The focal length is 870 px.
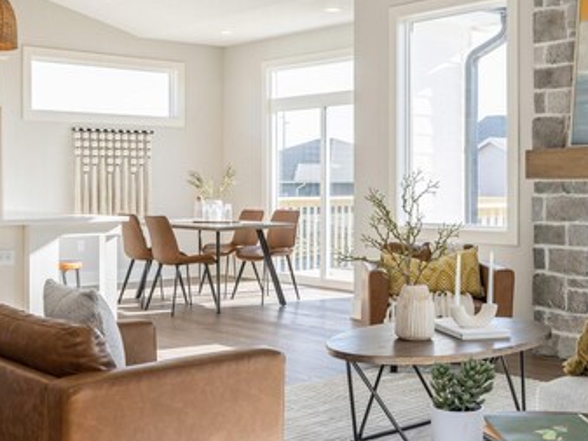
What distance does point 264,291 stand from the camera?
8677mm

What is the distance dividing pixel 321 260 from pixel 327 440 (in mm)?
5489

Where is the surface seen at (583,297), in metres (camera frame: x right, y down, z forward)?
(1.85, 0.49, 5.56)

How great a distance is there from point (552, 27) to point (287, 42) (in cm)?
429

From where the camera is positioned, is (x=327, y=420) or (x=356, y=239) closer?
(x=327, y=420)

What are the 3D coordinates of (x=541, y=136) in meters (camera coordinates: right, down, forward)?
(1.65, -0.56, 5.76)

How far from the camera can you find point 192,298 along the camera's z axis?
855cm

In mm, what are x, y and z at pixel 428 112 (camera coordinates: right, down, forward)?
(1064, -858, 6846)

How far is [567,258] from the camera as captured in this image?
18.5 ft

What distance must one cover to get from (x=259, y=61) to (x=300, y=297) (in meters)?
2.92

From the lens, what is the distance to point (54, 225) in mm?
5088

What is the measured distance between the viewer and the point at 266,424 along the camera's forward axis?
9.20ft

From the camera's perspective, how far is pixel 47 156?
29.4ft

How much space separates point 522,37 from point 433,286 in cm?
198

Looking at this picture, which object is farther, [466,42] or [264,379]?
[466,42]

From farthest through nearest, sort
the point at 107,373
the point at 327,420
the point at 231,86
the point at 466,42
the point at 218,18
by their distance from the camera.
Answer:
the point at 231,86 > the point at 218,18 > the point at 466,42 > the point at 327,420 > the point at 107,373

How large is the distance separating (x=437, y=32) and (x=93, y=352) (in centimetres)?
498

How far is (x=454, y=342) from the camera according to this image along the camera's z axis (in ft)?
11.8

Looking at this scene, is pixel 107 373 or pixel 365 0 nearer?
pixel 107 373

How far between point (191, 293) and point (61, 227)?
3.83 meters

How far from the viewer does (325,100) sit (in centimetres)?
917

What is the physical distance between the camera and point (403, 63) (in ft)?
22.8

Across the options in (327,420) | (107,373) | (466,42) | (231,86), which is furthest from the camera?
(231,86)
